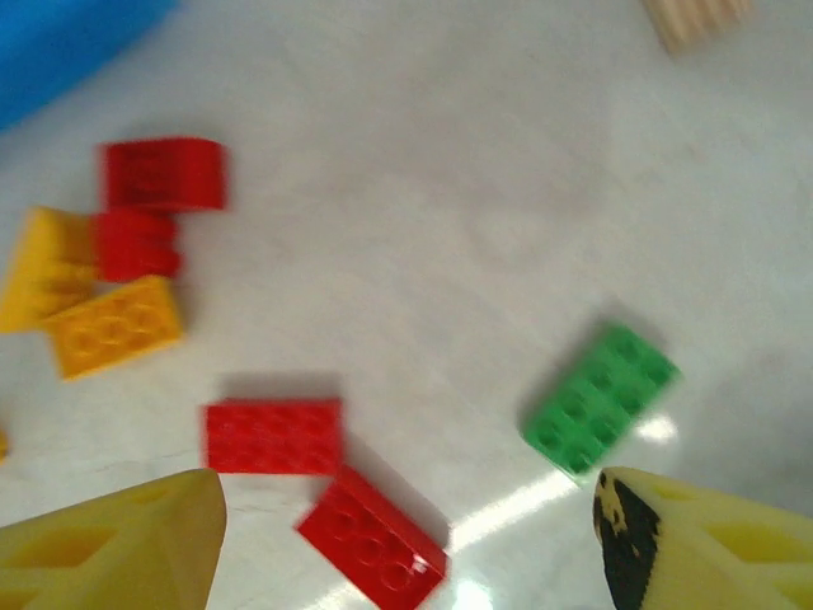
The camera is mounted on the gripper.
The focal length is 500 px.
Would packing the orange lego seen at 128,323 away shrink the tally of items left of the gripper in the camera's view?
Yes
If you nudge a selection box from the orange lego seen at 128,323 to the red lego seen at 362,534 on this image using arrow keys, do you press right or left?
Right
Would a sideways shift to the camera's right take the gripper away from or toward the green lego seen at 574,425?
Toward
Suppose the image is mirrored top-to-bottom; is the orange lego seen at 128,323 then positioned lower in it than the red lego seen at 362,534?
Yes
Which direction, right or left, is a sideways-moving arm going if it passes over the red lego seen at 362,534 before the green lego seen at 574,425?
Right
